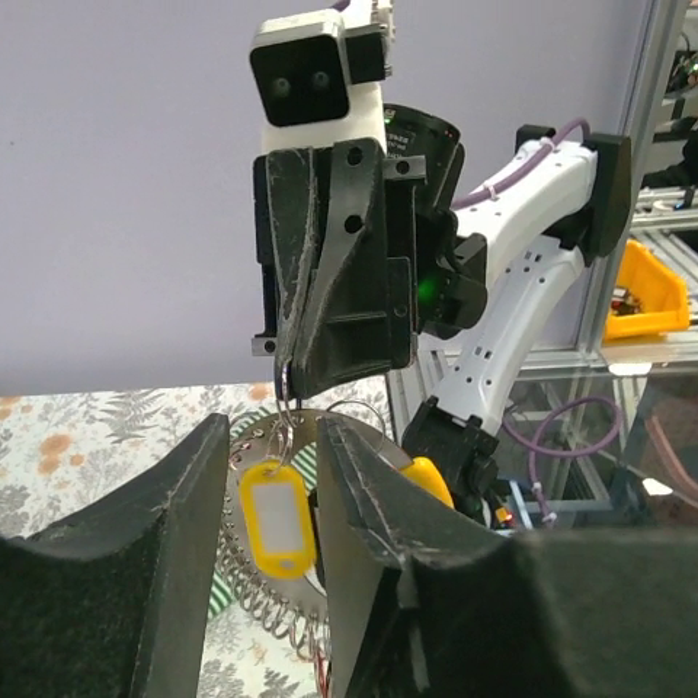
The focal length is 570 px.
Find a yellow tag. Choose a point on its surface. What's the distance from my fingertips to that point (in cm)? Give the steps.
Where the fingertips would meet: pixel (268, 427), depth: about 14.9 cm
Yellow tag: pixel (274, 493), depth: about 18.2 cm
Ahead = object depth - fingertip depth = 18.2 - 14.9 = 3.3 cm
Right of the fingertips: about 0.1 cm
Down from the fingertips: about 2.6 cm
Straight-line distance = sqrt(ahead^2 + right^2 + down^2) = sqrt(3.3^2 + 0.1^2 + 2.6^2) = 4.2 cm
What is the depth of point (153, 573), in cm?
6.9
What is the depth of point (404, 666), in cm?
6.3
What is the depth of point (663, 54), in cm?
62.4
